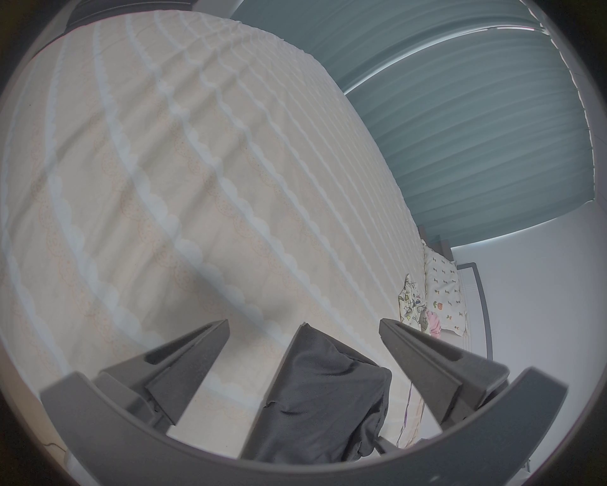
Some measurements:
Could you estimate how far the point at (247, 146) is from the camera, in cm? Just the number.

19.5

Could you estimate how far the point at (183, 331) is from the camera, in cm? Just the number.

10.5

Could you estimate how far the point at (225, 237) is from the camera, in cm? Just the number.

15.3

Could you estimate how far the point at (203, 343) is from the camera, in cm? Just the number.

6.2

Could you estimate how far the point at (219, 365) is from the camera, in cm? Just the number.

11.6

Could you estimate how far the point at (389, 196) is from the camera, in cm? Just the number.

70.0

